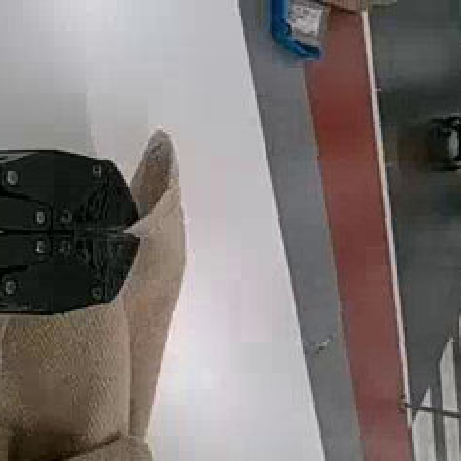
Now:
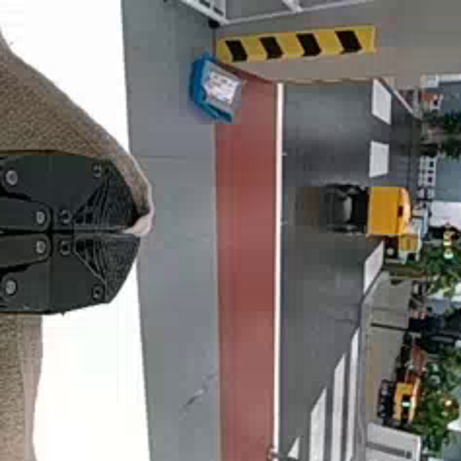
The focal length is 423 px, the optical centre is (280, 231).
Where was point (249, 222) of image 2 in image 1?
[352, 166]
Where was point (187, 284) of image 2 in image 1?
[299, 234]
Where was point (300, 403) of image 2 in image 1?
[427, 354]
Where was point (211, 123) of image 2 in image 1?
[297, 62]
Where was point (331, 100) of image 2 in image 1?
[421, 24]
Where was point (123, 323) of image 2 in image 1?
[258, 210]
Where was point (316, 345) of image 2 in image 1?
[436, 293]
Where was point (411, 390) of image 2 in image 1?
out of view
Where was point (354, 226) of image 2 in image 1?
out of view
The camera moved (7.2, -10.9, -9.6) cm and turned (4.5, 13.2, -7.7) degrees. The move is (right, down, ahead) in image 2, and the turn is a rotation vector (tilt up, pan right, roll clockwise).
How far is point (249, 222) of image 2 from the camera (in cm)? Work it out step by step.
Match in image 1: (352, 166)
Lens distortion: small
Corrected for the turn = (352, 166) rotated by (-4.5, -13.2, 7.7) degrees = (260, 204)
Disparity in y = 204 - 222 = -18 px
Pixels from centre = 204 - 231 = -27 px
Depth = (focal length * move down - pixels from centre * move ahead) / disparity = (423 * (-10.9) - (-27) * (-9.6)) / (-18) = (-4610.7 - 259.2) / (-18) = -4869.9 / (-18) = 270.5 cm
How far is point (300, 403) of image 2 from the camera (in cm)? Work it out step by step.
Match in image 1: (427, 354)
Lens distortion: small
Corrected for the turn = (427, 354) rotated by (-4.5, -13.2, 7.7) degrees = (308, 396)
Disparity in x = 308 - 300 = 8 px, too small to triangulate
Depth by eye ~ 393.0 cm
